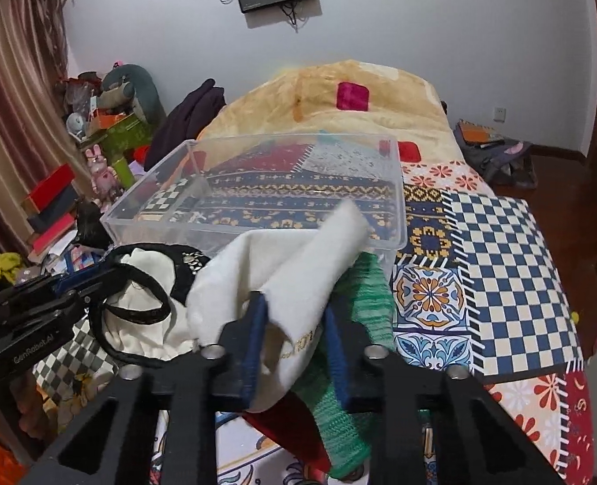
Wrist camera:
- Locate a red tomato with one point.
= no red tomato visible
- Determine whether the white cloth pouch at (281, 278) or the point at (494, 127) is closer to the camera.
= white cloth pouch at (281, 278)
